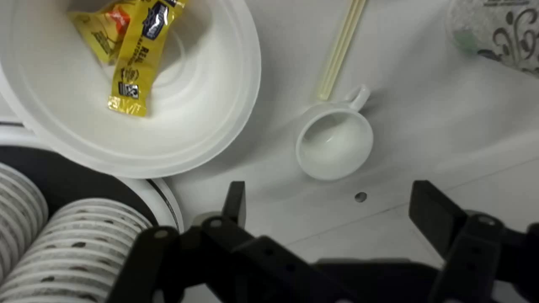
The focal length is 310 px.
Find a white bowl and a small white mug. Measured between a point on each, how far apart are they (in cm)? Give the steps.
White bowl: at (55, 79), depth: about 20.8 cm
Small white mug: at (334, 137), depth: about 27.1 cm
Offset across the image: about 20.4 cm
Depth offset = 27.1 - 20.8 = 6.3 cm
Total distance = sqrt(offset across the image^2 + depth offset^2) = sqrt(20.4^2 + 6.3^2) = 21.4 cm
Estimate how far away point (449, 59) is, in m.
0.27
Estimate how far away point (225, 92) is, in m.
0.23
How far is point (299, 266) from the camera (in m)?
0.09
